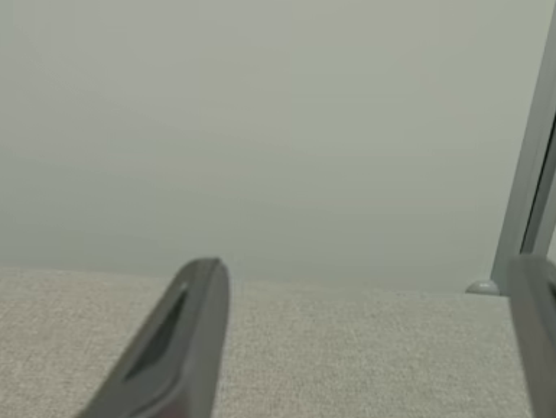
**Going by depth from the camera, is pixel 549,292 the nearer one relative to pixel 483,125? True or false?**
true

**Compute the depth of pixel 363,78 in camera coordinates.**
about 26.8 inches

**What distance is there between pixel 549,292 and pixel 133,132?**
about 25.0 inches

